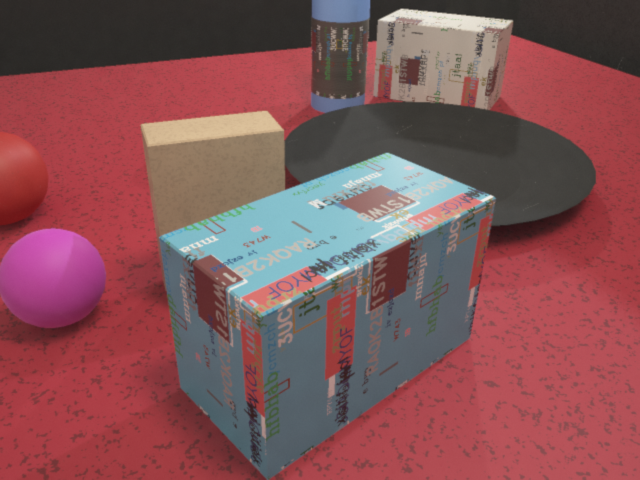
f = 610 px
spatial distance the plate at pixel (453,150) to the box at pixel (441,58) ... 129 mm
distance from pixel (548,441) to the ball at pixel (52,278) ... 228 mm
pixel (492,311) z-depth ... 324 mm
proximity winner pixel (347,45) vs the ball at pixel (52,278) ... the ball at pixel (52,278)
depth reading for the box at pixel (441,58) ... 583 mm
